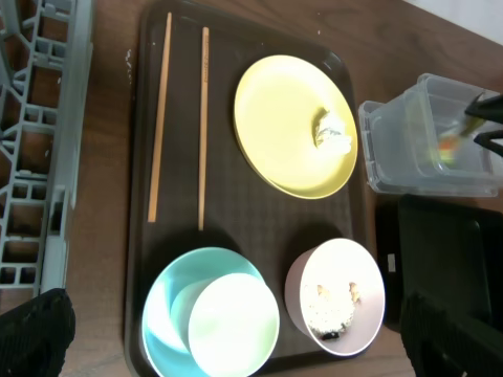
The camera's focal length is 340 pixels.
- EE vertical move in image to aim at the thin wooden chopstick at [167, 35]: up
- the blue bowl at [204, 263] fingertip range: 208 millimeters
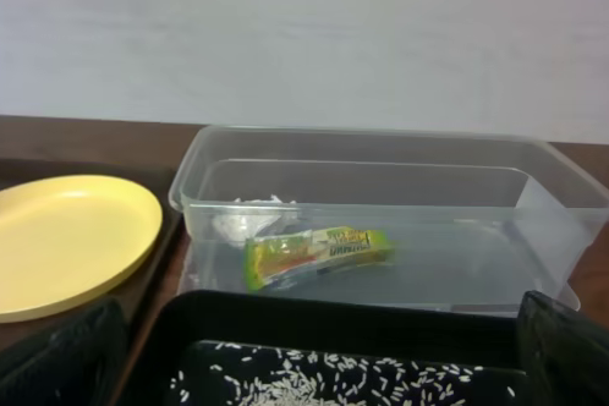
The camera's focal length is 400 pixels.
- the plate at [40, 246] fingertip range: 350 millimeters
